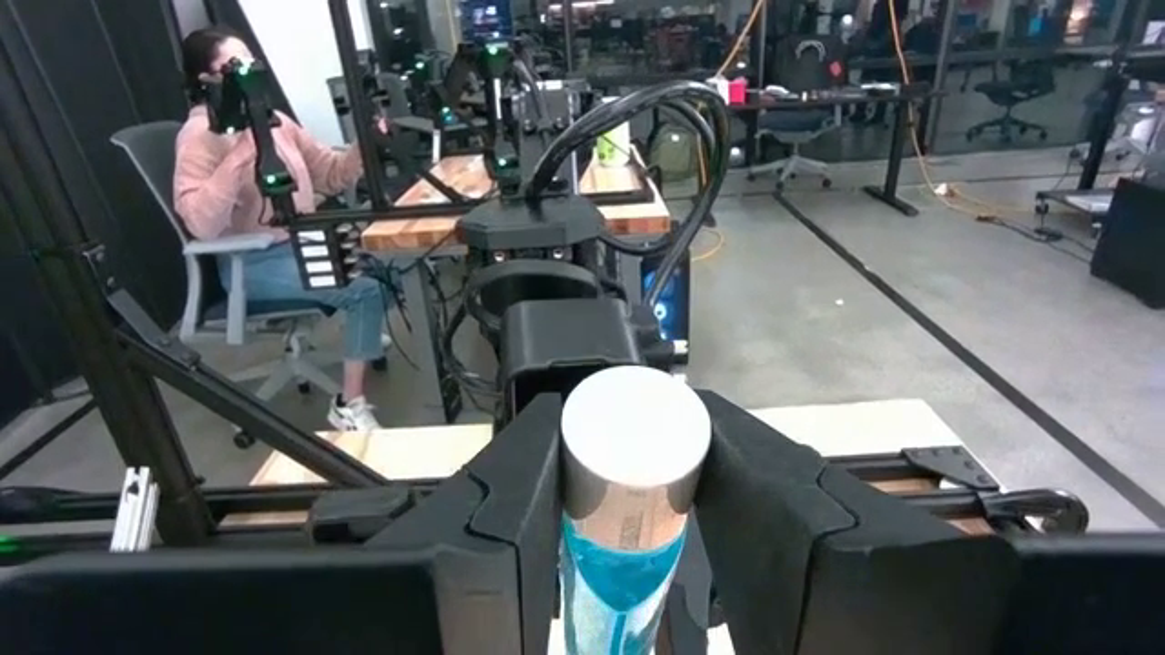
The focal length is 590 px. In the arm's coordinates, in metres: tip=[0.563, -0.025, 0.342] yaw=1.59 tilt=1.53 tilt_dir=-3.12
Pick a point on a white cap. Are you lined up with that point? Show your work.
White cap: at (634, 443)
Spot straight below the gripper: (636, 421)
Gap right in the image: about -0.001 m
Gap up in the image: about -0.016 m
Image right, in the arm's axes = (cos(yaw), sin(yaw)) = (cos(1.59), sin(1.59)) = (-0.019, 1.000)
Image up, in the arm's axes = (-sin(yaw), cos(yaw)) = (-1.000, -0.019)
Move = gap right * image right + gap up * image up = -0.001 * (-0.019, 1.000) + (-0.016) * (-1.000, -0.019) = (0.016, -0.001) m
New position = tip + move = (0.563, -0.025) + (0.016, -0.001) = (0.579, -0.026) m
Length of the move = sqrt(0.016^2 + (-0.001)^2) = 0.016 m
Lined up (within 0.02 m)? 0.016 < 0.02, so yes
